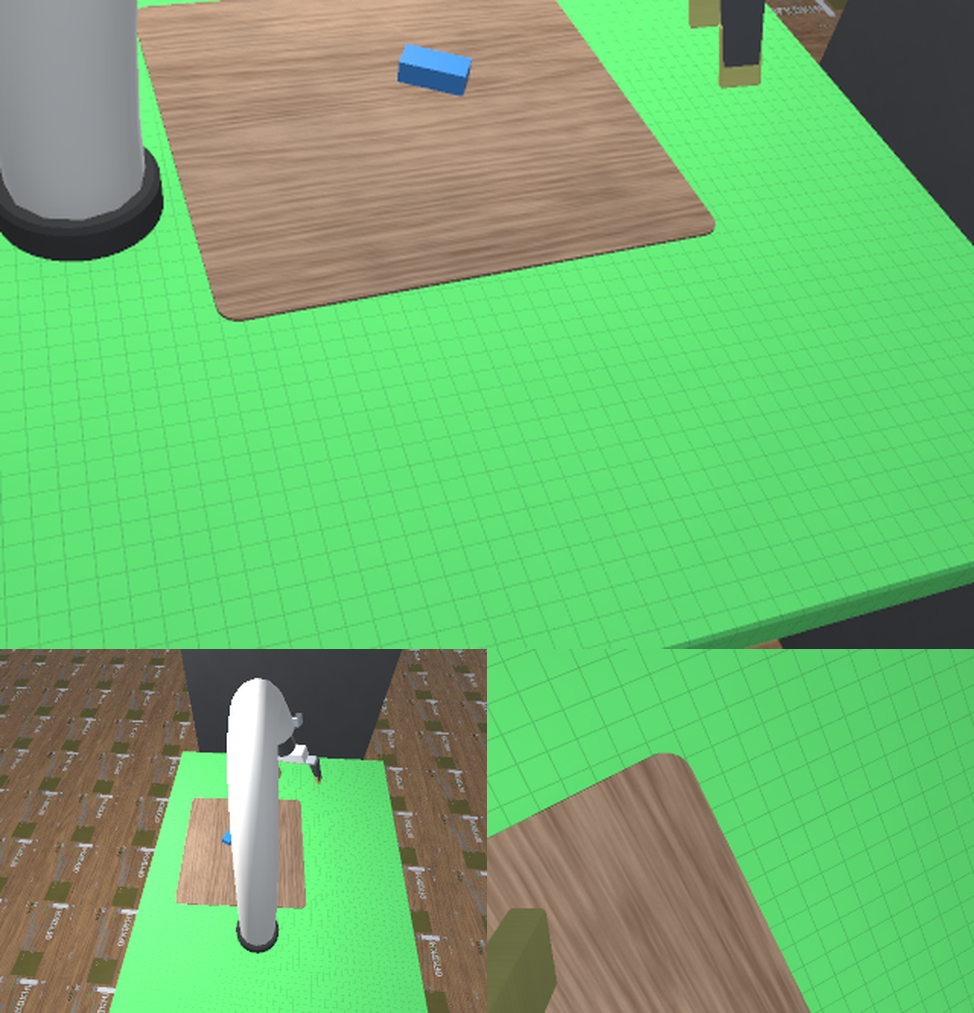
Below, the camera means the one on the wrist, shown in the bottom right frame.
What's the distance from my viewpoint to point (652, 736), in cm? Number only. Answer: 23
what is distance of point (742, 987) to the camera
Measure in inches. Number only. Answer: 10
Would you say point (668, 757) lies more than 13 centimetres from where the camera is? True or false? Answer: true
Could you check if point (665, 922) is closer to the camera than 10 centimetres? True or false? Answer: false
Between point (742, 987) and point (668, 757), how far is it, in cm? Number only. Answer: 11
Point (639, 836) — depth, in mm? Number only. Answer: 229
